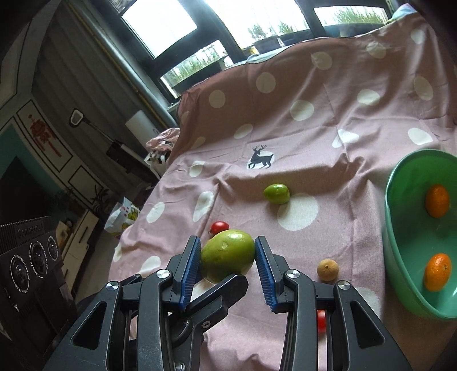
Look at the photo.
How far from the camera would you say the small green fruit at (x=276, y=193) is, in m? I'd say 0.28 m.
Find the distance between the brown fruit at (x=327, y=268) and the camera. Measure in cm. About 16 cm from the camera.
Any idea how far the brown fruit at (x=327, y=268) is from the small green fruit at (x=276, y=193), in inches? Just about 6 in.
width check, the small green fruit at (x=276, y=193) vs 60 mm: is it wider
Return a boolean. False
